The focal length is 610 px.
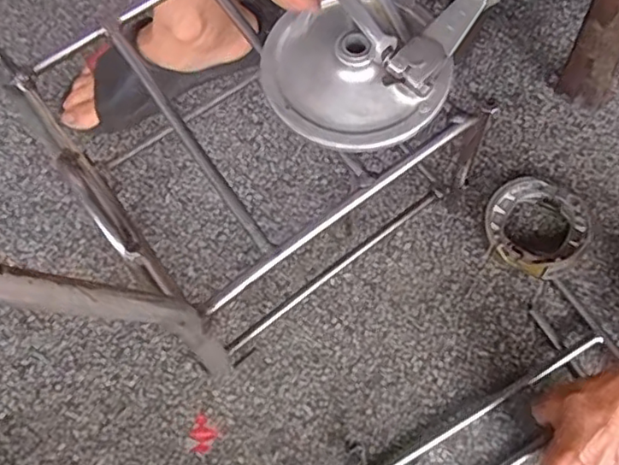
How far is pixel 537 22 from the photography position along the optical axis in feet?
2.321

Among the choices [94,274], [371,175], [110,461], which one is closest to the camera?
[371,175]

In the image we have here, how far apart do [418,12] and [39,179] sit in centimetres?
45.1

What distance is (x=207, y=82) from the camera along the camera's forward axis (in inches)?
27.41

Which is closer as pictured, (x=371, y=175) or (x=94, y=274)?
(x=371, y=175)

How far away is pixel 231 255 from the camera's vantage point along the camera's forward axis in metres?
0.629

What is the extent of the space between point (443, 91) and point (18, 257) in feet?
1.534

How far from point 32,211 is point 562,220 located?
551mm

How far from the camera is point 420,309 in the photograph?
1.966 feet

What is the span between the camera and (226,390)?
586mm

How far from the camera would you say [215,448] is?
1.871ft

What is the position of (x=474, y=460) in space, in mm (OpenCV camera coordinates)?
(148, 203, 551)

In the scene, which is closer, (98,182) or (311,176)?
(98,182)

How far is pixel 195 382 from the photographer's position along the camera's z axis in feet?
1.939

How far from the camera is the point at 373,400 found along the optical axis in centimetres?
57.3

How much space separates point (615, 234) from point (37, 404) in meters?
0.589

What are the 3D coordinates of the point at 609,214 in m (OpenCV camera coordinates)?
(0.312, -0.019, 0.623)

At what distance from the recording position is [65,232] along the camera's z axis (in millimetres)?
652

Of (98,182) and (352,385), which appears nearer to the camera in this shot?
(98,182)

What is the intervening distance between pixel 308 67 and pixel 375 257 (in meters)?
0.245

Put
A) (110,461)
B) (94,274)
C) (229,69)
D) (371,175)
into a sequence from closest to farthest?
(371,175), (110,461), (94,274), (229,69)

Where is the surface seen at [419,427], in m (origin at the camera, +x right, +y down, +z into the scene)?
(0.100, 0.177, 0.561)

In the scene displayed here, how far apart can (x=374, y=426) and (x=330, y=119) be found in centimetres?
29.9
